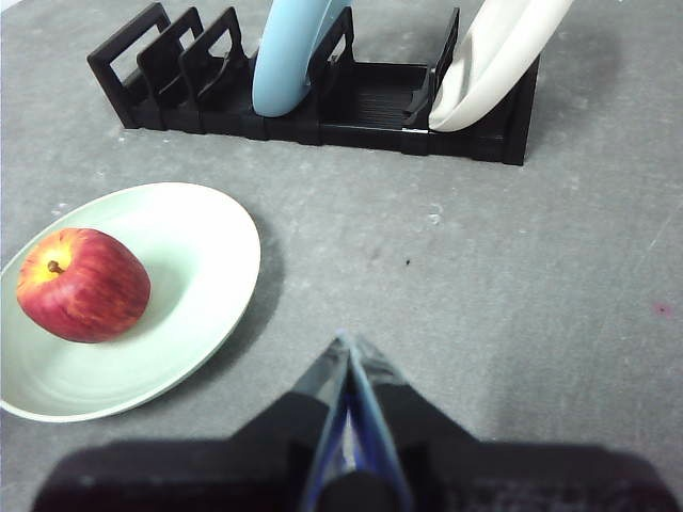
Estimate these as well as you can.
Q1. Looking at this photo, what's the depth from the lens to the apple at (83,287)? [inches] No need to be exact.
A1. 11 inches.

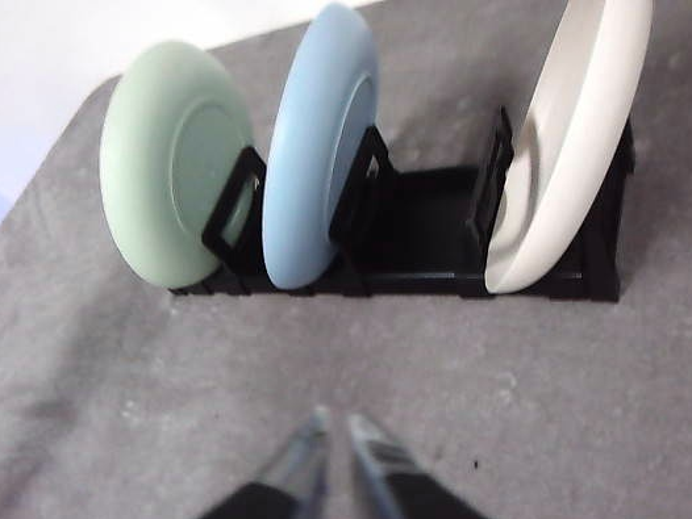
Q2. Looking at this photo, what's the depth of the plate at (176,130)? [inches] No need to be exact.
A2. 17 inches.

